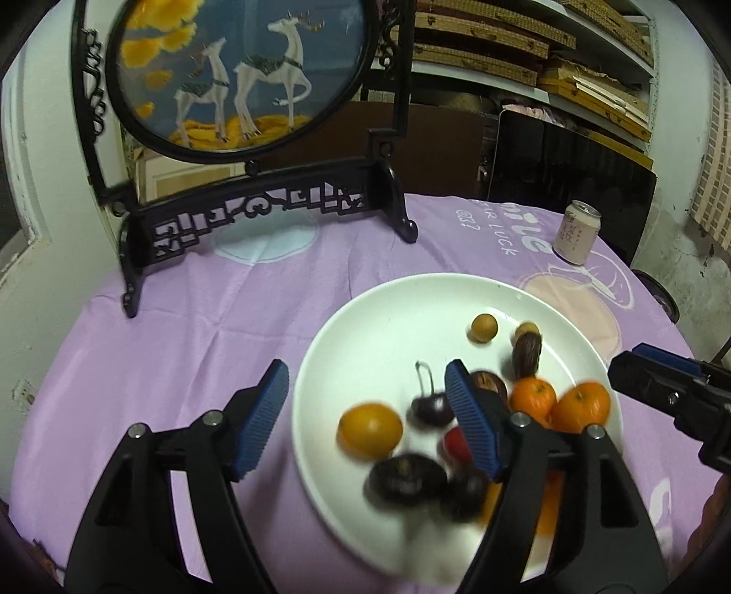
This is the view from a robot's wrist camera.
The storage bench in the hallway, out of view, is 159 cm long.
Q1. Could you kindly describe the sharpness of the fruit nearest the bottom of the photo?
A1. Slightly soft and blurry

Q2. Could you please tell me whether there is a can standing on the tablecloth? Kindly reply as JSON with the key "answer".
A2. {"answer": "yes"}

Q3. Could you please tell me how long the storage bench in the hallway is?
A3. The storage bench in the hallway is 159 cm long.

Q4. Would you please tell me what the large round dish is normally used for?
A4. It is normally used for holding or serving food.

Q5. does the white plate at pixel (366, 320) exceed 500 millimetres in distance from the camera
True or false?
A5. False.

